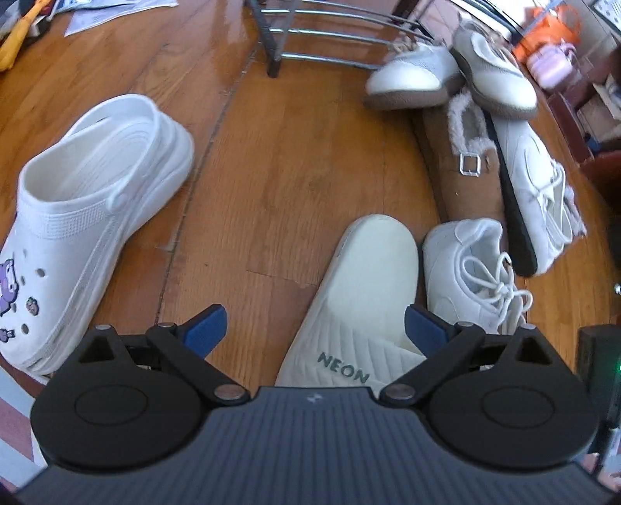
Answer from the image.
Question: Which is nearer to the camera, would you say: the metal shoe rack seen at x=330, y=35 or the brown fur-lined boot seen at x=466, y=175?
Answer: The closer one is the brown fur-lined boot.

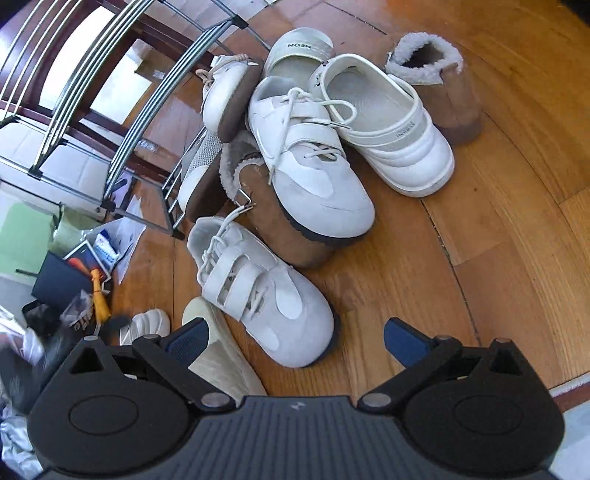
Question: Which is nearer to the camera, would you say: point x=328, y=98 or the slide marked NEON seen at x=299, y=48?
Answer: The closer one is point x=328, y=98.

